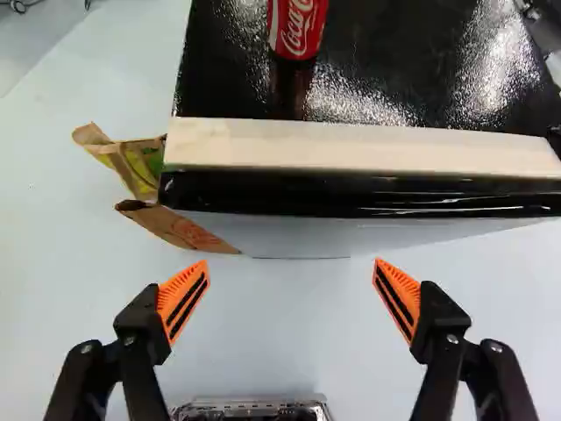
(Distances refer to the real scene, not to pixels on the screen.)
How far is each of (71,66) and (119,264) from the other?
1203mm

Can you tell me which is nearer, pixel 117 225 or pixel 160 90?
pixel 117 225

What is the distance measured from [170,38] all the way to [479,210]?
67.81 inches

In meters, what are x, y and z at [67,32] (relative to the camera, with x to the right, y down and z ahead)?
(-1.357, -1.140, 1.185)

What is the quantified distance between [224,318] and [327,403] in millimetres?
523

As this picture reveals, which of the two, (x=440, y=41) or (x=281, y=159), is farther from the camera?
(x=440, y=41)

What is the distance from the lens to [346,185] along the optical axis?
7.93 inches

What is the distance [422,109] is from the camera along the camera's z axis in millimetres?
227

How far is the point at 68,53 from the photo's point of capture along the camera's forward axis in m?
1.15

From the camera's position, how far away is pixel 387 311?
3.083ft

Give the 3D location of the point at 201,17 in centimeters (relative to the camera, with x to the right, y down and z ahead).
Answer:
(-10.0, -23.0, 23.2)

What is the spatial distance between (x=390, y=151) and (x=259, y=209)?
5.58 inches

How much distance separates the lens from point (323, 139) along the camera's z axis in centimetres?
20.7

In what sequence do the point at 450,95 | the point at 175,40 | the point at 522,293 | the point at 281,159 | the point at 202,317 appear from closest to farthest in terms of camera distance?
1. the point at 281,159
2. the point at 450,95
3. the point at 202,317
4. the point at 522,293
5. the point at 175,40

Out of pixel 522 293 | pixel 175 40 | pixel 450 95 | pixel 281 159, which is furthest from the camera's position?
pixel 175 40

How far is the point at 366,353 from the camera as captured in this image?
88.7cm

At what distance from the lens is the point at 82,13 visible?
122.7 centimetres

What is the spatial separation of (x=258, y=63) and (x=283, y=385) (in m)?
1.02

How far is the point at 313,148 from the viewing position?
203 millimetres

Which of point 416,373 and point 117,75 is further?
point 117,75

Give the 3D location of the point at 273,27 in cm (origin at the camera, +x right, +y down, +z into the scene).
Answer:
(-1.6, -19.7, 21.1)

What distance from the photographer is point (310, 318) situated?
2.956ft

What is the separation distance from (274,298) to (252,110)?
2.736 feet
